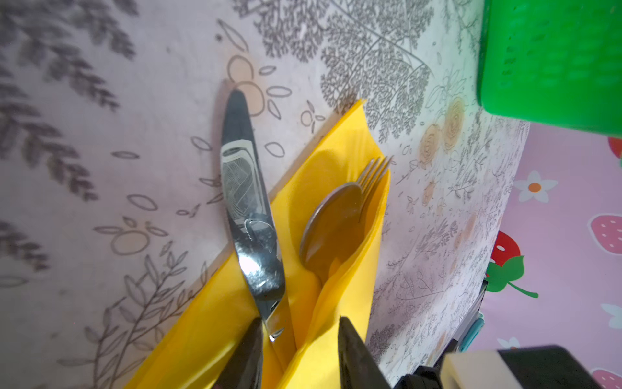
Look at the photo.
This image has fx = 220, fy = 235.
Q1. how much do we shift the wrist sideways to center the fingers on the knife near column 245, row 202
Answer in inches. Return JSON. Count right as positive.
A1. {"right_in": -0.8}

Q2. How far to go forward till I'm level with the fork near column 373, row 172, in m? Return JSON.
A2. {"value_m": 0.049}

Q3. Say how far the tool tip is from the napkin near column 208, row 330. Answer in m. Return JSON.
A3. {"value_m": 0.038}

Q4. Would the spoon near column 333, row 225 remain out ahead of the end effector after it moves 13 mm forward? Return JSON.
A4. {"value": true}

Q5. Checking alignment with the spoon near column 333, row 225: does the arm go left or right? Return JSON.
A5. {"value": "right"}

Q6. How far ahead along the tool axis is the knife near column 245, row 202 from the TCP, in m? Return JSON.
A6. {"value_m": 0.008}

